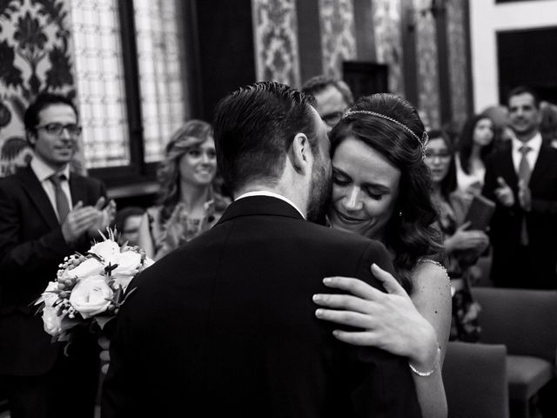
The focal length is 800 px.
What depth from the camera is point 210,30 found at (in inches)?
226

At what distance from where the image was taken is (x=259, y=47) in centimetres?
567

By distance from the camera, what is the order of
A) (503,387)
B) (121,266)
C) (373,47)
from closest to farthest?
(121,266) → (503,387) → (373,47)

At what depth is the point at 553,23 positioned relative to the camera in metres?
12.5

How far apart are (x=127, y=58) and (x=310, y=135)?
386 centimetres

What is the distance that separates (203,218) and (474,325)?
147cm

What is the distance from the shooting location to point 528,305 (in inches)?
167

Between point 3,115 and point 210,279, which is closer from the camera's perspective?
point 210,279

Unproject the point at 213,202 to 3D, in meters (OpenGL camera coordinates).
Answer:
(-0.34, 0.03, -4.13)

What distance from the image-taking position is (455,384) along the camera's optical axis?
3.14 metres

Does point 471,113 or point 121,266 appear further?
point 471,113

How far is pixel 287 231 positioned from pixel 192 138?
276 centimetres

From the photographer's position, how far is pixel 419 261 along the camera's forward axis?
2.14 metres

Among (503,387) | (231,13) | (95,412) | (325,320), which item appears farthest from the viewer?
(231,13)

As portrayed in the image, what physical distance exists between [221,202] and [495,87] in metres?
9.55

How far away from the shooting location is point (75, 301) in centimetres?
208

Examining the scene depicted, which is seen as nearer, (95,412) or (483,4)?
(95,412)

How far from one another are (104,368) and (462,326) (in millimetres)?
2258

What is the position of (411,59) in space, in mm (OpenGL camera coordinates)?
(1533, 1724, -9203)

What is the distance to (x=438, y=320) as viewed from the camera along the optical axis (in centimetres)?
202

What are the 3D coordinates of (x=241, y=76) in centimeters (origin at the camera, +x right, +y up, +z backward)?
(-26, 94, -566)

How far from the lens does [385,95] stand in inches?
86.5

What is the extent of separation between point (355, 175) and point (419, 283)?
1.08 ft
